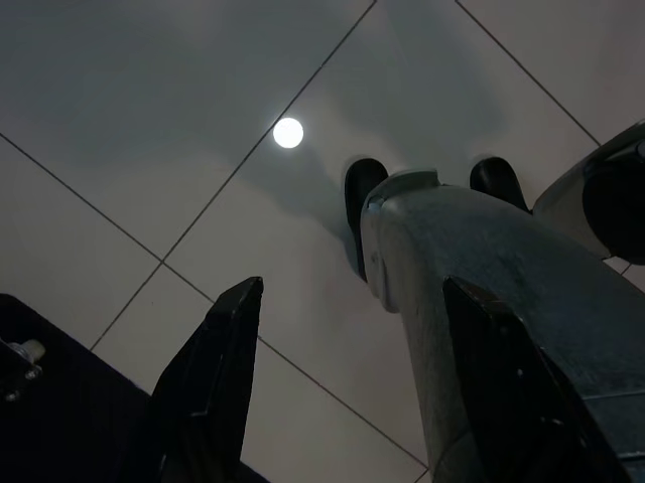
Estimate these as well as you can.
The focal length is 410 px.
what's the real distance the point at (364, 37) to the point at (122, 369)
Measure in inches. 24 inches
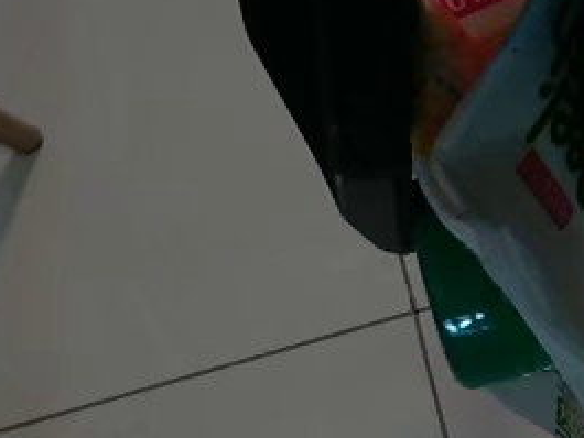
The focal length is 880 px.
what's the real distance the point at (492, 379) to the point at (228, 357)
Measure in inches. 22 inches
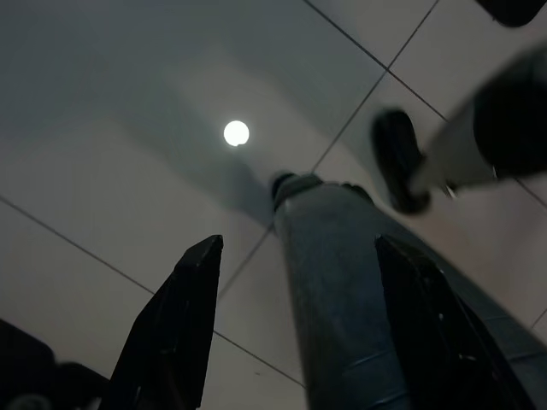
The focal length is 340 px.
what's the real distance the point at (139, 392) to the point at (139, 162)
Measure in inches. 22 inches
